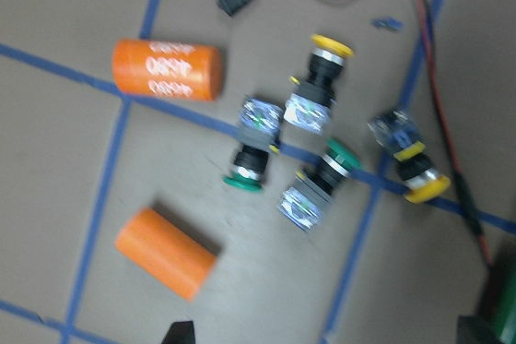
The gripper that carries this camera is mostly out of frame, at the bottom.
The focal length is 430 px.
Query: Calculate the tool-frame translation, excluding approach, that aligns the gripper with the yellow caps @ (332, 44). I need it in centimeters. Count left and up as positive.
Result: [-2.3, 14.4]
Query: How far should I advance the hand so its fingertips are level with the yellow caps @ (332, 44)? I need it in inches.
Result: 8.8
